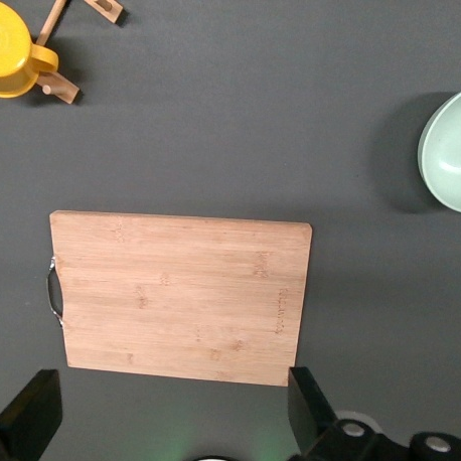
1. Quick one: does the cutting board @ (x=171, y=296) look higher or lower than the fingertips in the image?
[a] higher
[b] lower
[a] higher
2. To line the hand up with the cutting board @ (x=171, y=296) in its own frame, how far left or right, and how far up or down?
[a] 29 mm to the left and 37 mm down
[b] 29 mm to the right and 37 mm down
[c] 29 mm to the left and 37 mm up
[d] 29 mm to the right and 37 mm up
[a] 29 mm to the left and 37 mm down
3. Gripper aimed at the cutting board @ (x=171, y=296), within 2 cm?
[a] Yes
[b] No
[b] No
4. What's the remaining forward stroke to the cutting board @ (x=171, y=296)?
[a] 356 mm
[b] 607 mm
[a] 356 mm
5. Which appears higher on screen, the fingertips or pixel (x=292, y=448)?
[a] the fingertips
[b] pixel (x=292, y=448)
[a] the fingertips
